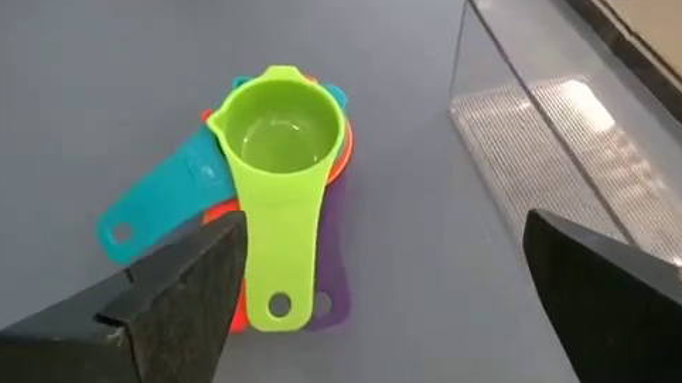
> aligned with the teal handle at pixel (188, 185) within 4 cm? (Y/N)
N.
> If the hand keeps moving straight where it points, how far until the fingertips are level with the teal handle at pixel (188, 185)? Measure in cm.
11.2 cm.
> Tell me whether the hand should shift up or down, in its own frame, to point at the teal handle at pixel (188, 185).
Down.
